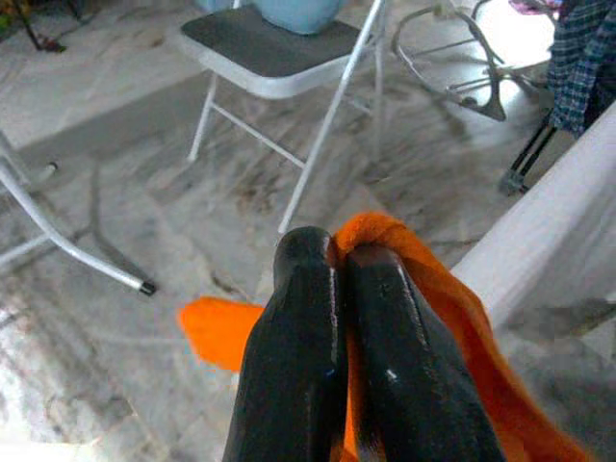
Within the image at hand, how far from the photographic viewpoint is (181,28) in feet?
2.901

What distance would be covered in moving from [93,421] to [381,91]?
959 millimetres

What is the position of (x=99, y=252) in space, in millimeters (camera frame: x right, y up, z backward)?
(-517, -56, -941)

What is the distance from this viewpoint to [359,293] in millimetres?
71

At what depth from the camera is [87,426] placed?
71.2 centimetres

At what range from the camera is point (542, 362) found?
33.17 inches

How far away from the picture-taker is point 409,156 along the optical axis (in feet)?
4.022

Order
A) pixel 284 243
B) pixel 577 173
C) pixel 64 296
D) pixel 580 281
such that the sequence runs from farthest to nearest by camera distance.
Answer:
pixel 64 296
pixel 580 281
pixel 577 173
pixel 284 243

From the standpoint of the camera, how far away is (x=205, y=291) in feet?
2.912

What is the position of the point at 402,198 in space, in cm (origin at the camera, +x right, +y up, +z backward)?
(26.0, 8.8, -110.4)

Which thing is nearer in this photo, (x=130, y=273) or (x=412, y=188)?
(x=130, y=273)

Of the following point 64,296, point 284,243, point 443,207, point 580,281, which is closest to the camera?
point 284,243

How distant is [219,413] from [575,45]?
84.0 cm

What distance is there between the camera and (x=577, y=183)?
0.543 m

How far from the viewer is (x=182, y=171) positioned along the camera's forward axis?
113.2 centimetres

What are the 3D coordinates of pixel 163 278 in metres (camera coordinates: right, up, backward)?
(-0.346, -0.114, -0.903)

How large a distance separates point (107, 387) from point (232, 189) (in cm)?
57.2

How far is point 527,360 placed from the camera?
844 mm

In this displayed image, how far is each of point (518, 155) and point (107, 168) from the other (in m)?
1.279

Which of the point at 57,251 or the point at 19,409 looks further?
the point at 57,251

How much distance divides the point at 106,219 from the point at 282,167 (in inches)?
19.72

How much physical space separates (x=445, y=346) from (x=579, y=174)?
1.979 ft

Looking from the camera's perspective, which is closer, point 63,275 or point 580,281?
point 580,281
